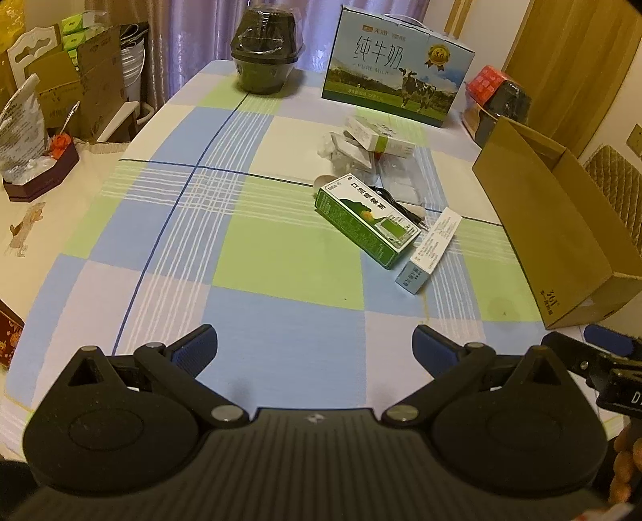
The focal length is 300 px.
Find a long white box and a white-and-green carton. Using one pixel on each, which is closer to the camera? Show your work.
Long white box: pixel (429, 251), depth ~ 29.7 cm
White-and-green carton: pixel (379, 134), depth ~ 37.3 cm
Depths: 29.7 < 37.3
Answer: long white box
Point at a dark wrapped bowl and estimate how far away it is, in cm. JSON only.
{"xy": [265, 60], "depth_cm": 44.2}
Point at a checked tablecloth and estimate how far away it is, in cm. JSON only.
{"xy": [281, 257], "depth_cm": 30.5}
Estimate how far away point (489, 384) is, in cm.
7.9
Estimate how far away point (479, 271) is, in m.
0.348
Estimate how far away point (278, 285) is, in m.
0.283
